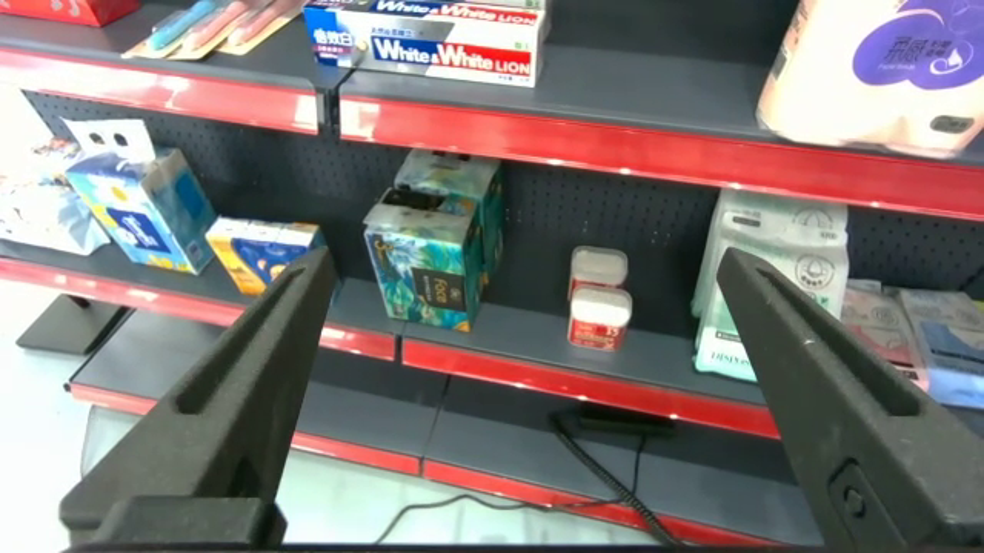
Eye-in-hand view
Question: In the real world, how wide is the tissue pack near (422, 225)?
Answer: 14.9 cm

